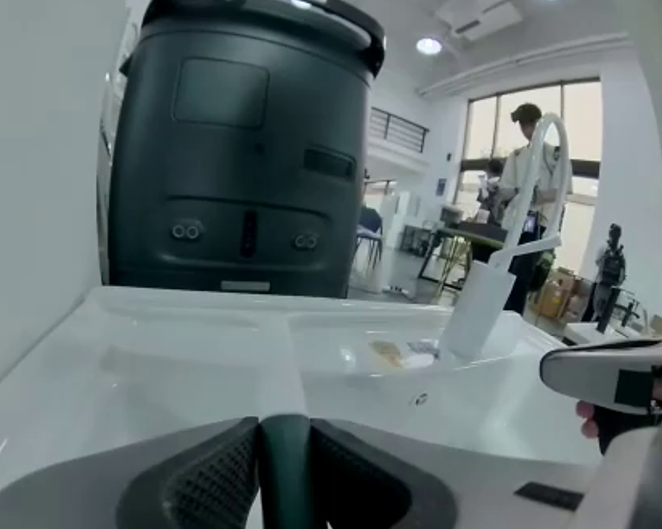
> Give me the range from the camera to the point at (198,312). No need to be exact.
21 cm or so.
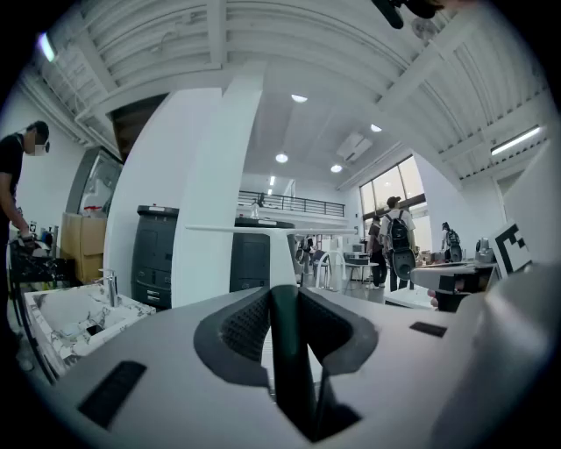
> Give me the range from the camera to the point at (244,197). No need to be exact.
614 cm or so.
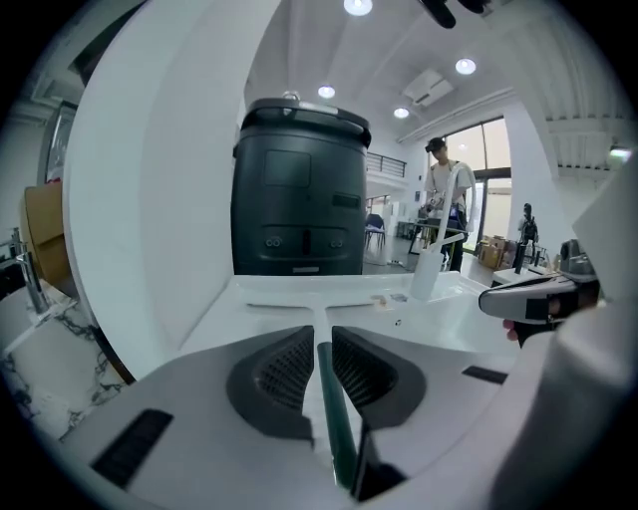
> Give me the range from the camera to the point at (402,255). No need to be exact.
282 cm or so.
